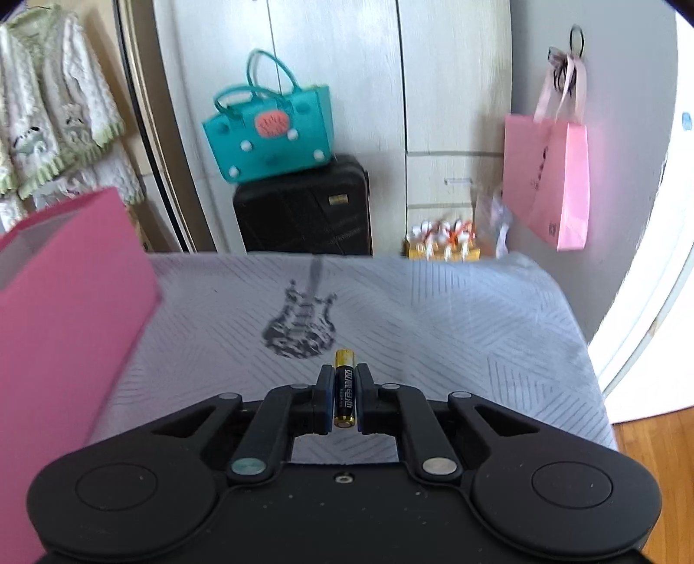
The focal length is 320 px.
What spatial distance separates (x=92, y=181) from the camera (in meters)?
0.87

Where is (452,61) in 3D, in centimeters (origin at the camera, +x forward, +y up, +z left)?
(69.1, 67.9, -31.1)

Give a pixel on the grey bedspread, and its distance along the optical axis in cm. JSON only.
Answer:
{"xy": [456, 330], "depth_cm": 20.5}

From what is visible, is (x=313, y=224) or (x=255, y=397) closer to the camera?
(x=255, y=397)

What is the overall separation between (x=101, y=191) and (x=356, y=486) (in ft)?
0.87

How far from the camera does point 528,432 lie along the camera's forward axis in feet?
0.22

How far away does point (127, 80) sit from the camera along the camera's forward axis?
0.52 metres

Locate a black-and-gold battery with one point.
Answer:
(344,391)

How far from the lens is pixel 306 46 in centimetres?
67.4

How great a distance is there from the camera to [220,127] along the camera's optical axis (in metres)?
0.67

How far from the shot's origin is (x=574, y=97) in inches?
16.89

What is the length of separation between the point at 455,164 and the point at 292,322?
3.025 ft

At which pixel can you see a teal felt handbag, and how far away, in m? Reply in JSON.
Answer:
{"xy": [269, 139], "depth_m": 0.704}

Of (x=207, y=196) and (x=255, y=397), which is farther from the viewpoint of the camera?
(x=207, y=196)

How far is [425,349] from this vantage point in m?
0.20

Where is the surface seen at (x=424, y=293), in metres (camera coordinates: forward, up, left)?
(0.232, 0.005, -0.060)

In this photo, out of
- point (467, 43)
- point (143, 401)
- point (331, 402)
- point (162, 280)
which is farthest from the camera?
point (467, 43)

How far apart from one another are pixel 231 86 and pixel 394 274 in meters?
0.86

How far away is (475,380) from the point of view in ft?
0.57
